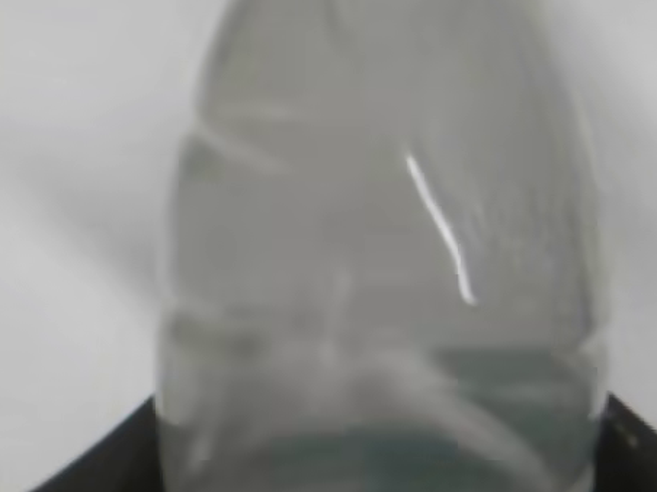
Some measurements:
The camera is separated from point (3, 0) by 5.7 inches.
Along the camera's viewing axis, point (109, 240) is 6.5 inches out.
In this image, the depth of point (615, 195) is roughly 6.5 inches.
